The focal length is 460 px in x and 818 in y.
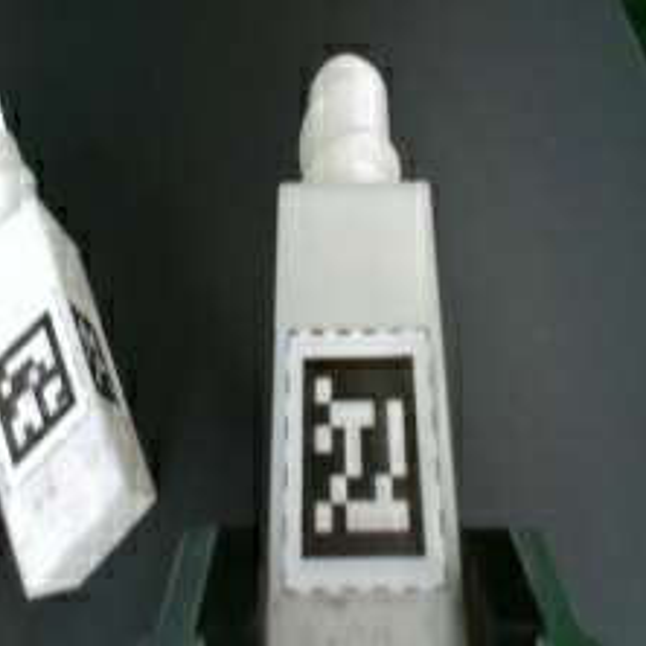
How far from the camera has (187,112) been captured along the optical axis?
7.14 inches

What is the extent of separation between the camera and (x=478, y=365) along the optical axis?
0.173 meters

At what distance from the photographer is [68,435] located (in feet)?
0.435

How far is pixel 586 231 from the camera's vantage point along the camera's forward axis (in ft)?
0.602

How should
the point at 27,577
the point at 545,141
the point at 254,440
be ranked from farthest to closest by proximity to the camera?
the point at 545,141 > the point at 254,440 > the point at 27,577

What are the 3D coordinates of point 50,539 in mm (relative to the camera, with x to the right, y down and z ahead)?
(-76, 34, 129)

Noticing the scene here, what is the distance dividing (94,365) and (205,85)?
7.6 centimetres

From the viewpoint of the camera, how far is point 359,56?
189 mm

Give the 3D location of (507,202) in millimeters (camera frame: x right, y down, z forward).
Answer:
(74, -27, 183)

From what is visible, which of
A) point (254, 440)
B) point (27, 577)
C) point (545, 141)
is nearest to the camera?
point (27, 577)

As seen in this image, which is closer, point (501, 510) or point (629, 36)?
point (501, 510)

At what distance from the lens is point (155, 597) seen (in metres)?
0.157

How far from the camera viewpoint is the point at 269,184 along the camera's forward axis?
0.587ft

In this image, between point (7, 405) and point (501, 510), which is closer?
point (7, 405)

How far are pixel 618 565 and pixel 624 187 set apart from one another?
0.085 metres

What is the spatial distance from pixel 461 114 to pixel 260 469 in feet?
0.371

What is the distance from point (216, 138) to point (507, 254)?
11.7 centimetres

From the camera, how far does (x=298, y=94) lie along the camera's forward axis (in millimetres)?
185

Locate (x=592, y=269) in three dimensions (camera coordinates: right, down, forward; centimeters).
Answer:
(10.6, -1.2, 18.1)

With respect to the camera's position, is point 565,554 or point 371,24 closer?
point 565,554

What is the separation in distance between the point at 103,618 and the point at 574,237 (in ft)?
0.627

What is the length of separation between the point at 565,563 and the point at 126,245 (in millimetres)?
173

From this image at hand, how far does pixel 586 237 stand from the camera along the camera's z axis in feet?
0.601
